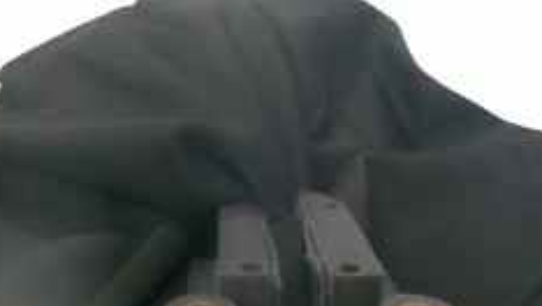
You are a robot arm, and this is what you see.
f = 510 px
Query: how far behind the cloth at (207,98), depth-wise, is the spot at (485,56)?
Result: 7.3 cm
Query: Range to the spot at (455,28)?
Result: 25.2 cm
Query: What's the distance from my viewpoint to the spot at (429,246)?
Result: 14.4 cm
